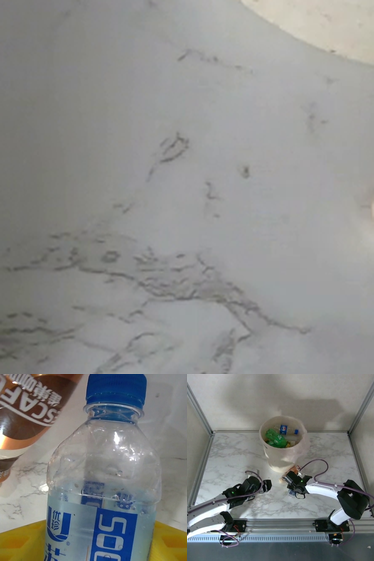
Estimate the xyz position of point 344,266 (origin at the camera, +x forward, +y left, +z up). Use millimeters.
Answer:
(236, -58, -29)

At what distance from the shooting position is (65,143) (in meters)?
0.223

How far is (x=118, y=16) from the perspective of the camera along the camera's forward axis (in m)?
0.244

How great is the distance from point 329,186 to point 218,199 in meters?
0.045

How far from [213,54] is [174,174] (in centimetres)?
5.1

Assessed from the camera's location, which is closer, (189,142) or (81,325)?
(81,325)

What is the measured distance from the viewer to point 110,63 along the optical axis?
237mm

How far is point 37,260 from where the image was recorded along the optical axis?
0.685 feet

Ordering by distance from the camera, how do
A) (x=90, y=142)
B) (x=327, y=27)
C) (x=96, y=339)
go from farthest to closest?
(x=327, y=27) > (x=90, y=142) > (x=96, y=339)

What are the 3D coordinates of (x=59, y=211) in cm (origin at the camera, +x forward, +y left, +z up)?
(21.6, 3.9, -0.8)

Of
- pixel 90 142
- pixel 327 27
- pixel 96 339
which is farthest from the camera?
pixel 327 27

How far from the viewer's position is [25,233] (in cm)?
21.1

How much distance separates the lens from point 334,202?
24.4 cm

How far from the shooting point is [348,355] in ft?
0.739

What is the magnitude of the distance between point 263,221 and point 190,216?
0.087 ft

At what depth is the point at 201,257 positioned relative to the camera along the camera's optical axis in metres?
0.223

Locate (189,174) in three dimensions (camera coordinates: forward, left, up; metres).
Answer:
(0.232, -0.001, 0.004)

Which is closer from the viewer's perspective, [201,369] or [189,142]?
[201,369]

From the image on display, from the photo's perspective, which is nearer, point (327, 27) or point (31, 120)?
point (31, 120)

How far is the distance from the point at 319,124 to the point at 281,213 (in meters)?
0.041

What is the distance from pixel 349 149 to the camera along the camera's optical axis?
0.829 ft

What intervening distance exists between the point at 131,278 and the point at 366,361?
8.8cm

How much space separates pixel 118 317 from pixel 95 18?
10.5 cm
